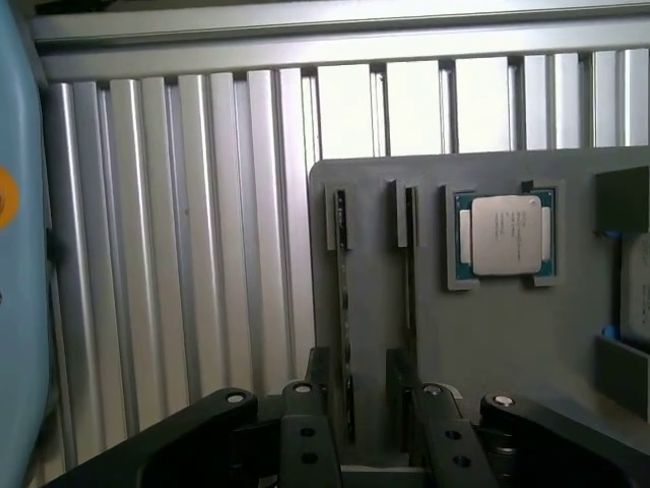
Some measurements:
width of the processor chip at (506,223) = 38 millimetres.
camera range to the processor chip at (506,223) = 212 millimetres.
